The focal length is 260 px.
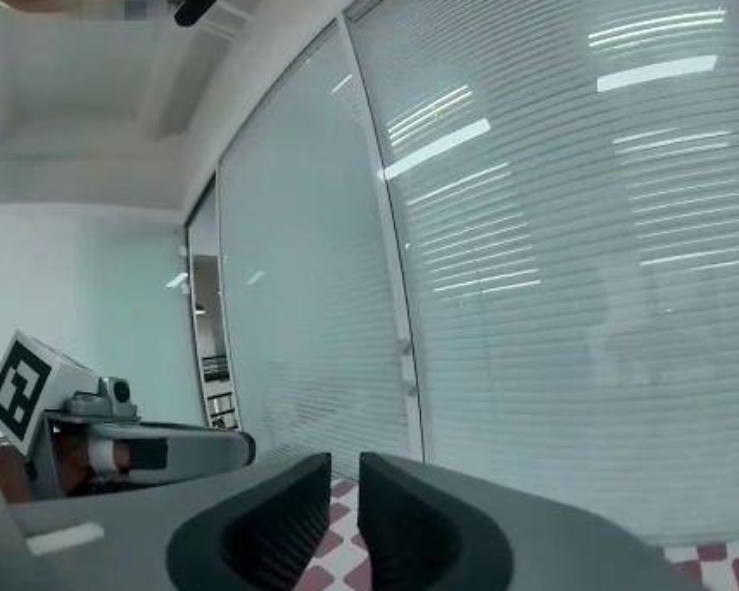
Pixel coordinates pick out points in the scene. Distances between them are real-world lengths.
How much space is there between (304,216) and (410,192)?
41.3 cm

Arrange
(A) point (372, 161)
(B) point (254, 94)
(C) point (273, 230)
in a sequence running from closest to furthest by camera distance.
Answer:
1. (A) point (372, 161)
2. (C) point (273, 230)
3. (B) point (254, 94)

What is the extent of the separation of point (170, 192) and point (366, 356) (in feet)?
8.92

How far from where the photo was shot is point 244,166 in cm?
125.1

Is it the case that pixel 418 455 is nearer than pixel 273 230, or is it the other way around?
pixel 418 455

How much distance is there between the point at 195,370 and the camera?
6.587 ft

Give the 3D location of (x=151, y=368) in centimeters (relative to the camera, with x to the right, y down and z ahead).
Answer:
(-184.5, 57.4, 173.1)

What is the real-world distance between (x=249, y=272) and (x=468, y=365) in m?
1.05

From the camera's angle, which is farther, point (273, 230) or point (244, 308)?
point (244, 308)

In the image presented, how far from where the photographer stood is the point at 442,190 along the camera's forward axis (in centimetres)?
57.1

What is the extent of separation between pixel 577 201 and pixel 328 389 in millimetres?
801

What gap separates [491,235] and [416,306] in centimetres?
22.1

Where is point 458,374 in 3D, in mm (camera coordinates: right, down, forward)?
(195, 166, 537)

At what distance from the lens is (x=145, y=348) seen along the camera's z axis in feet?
5.69

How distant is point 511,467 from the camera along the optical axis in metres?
0.44

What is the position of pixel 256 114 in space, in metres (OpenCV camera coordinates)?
(-0.572, -0.971, 1.196)

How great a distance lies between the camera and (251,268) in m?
1.16

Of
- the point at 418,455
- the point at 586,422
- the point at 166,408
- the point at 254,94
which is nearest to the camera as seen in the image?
the point at 586,422

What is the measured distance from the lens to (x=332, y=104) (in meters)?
0.80

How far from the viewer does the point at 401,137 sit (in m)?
0.64

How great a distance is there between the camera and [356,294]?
0.72m

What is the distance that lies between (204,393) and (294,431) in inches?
63.78

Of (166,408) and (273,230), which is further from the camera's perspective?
(166,408)
